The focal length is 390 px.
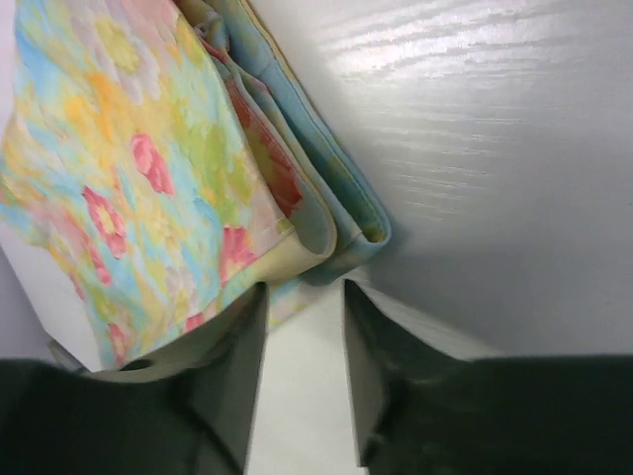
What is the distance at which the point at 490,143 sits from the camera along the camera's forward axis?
10.4 cm

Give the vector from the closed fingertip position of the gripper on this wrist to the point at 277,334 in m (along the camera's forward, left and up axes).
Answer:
(0.065, 0.017, -0.032)

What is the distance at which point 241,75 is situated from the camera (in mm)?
142

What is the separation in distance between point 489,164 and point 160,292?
24.0cm

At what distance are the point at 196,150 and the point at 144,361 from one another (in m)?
0.11

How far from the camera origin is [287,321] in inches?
7.88

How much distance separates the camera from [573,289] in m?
0.10

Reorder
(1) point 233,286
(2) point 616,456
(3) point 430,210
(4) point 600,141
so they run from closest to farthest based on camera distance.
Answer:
1. (2) point 616,456
2. (4) point 600,141
3. (3) point 430,210
4. (1) point 233,286

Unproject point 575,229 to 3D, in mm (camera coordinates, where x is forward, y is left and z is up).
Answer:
(99, -65, 3)

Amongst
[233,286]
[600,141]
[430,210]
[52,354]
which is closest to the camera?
[600,141]

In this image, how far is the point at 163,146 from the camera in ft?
0.63

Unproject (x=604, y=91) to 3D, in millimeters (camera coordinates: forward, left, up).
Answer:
(84, -63, 33)

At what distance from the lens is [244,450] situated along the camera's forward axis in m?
0.11

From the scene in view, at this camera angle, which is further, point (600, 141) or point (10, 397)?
point (600, 141)

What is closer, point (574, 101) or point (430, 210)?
point (574, 101)

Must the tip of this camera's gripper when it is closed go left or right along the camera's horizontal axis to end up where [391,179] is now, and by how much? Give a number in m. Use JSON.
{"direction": "right", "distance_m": 0.029}

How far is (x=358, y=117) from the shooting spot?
0.13 m

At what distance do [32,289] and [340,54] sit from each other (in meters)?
0.75

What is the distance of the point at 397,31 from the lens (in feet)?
0.35

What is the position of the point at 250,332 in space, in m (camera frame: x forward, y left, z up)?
(0.112, 0.019, -0.026)

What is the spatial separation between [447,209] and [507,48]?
4.5cm

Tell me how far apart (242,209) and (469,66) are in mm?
95

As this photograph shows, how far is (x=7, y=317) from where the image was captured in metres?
0.68

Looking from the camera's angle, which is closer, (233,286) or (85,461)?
(85,461)

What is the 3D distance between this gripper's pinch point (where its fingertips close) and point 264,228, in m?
0.03

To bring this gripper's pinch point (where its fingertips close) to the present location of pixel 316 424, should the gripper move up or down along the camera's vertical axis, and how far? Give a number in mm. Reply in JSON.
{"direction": "down", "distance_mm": 87}

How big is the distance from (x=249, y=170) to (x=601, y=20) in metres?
0.11
